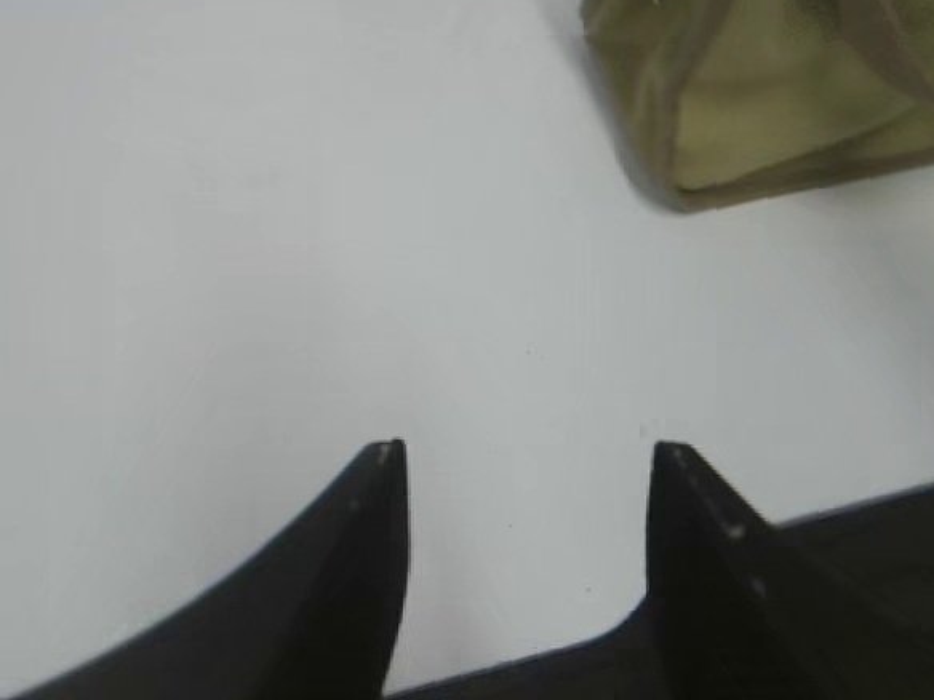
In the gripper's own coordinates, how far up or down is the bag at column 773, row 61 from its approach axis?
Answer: Up by 4.6 cm.
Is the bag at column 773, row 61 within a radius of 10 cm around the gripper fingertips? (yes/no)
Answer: No.
